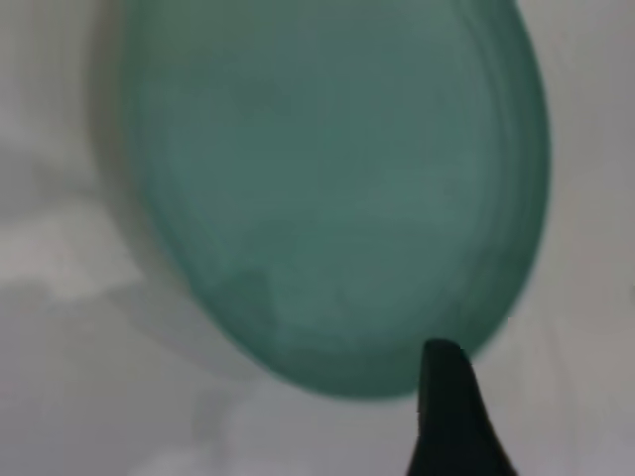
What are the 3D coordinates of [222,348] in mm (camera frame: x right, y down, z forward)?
(-37, 38, 222)

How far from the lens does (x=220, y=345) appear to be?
0.222m

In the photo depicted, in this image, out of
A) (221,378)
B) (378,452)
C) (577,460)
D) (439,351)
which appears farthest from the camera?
(577,460)

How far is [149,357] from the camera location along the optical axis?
20.7 centimetres

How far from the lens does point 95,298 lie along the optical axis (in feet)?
0.650

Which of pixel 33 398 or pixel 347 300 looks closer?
pixel 33 398

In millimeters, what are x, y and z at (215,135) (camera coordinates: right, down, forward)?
(-39, -40, 219)

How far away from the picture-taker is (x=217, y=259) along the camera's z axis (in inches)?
8.61

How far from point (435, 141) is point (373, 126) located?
1.36 inches

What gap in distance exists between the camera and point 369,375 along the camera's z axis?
25.3 cm

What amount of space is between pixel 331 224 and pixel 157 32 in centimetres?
9.5

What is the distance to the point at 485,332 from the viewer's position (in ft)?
0.944

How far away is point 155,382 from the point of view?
0.685 feet

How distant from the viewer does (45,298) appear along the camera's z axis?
7.49 inches

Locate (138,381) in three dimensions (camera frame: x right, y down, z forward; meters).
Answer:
(-0.062, 0.046, 0.206)

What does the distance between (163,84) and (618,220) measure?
277mm

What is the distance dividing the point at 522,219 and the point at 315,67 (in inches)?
4.96

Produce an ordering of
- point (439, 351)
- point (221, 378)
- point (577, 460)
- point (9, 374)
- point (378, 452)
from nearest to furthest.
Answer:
point (439, 351)
point (9, 374)
point (221, 378)
point (378, 452)
point (577, 460)

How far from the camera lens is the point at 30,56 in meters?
0.189

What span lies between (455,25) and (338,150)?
89 millimetres

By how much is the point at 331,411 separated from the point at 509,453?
0.116 meters

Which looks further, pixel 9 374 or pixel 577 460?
pixel 577 460

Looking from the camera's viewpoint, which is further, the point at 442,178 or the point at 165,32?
the point at 442,178
